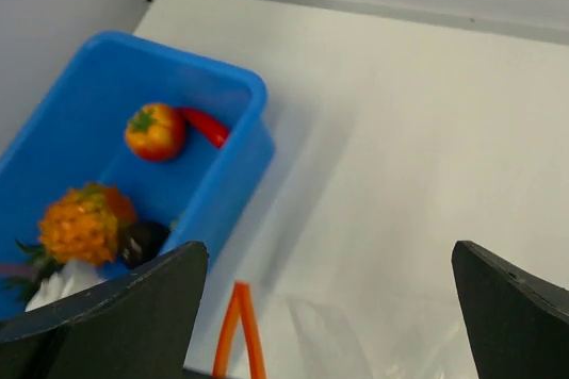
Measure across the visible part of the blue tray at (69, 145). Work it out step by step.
Actual size ≈ 33.5 cm
Opposite edges: (9, 146), (273, 149)
Size in the image = √((273 - 9)² + (149 - 146)²) = 264 px
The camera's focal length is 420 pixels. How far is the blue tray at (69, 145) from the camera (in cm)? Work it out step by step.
Distance = focal length × actual size / size in the image = 420 × 33.5 / 264 = 53.3 cm
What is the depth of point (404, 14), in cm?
61.3
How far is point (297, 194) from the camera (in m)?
0.546
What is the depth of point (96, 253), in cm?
50.3
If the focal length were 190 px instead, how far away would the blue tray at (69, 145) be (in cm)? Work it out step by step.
Distance = focal length × actual size / size in the image = 190 × 33.5 / 264 = 24.1 cm
